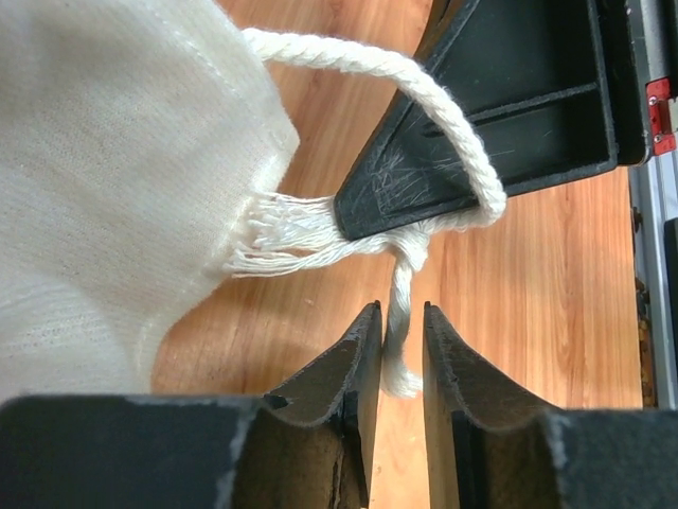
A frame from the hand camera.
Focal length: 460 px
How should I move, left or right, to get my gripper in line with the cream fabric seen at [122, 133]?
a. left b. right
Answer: a. left
